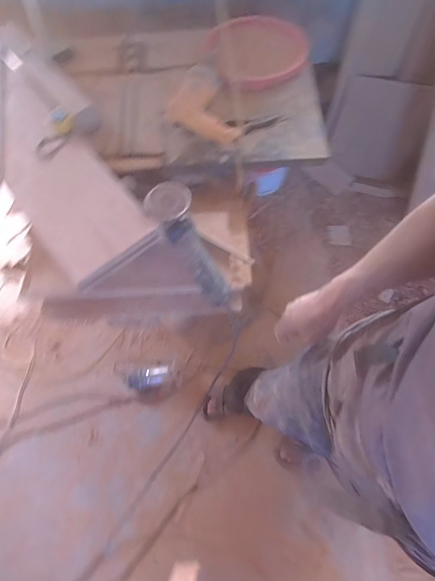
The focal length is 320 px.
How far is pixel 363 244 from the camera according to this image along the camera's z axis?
5.133 ft

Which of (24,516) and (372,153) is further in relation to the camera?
(372,153)

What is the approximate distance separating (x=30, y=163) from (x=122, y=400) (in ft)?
2.934

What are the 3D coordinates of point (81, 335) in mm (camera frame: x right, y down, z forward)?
(-568, 189, 1357)

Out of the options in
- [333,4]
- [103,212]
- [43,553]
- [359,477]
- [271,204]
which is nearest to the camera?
[359,477]

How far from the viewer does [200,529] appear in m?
1.129

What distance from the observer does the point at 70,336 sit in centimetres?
135.2

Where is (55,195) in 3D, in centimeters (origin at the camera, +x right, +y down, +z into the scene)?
(-36.1, -21.1, 72.1)

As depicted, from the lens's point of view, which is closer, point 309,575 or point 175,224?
point 175,224

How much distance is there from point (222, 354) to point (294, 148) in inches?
32.91

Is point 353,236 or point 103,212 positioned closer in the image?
point 103,212

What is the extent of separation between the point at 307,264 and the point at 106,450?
112.8 centimetres

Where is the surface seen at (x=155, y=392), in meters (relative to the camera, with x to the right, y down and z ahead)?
(-0.243, 0.399, 1.272)

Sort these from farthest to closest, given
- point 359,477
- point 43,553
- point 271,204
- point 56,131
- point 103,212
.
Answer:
point 271,204 → point 43,553 → point 56,131 → point 103,212 → point 359,477

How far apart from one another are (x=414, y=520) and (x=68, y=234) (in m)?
0.703

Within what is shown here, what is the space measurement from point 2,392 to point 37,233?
953 mm

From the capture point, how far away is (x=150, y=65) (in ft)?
3.236

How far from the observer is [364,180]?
160.2 centimetres

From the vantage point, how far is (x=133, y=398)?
4.185 ft

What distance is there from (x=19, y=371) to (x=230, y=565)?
3.520 ft

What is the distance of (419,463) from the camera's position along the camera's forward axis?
0.269 m

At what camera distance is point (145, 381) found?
1.236m

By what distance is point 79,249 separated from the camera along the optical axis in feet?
2.188
